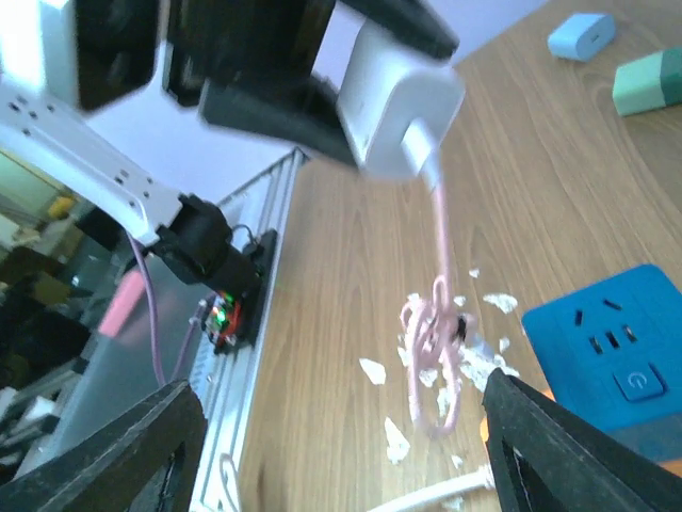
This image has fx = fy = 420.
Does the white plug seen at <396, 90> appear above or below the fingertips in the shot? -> above
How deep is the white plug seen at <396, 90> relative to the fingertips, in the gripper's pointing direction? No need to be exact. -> approx. 7 cm
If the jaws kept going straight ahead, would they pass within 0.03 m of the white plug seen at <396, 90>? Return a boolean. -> false
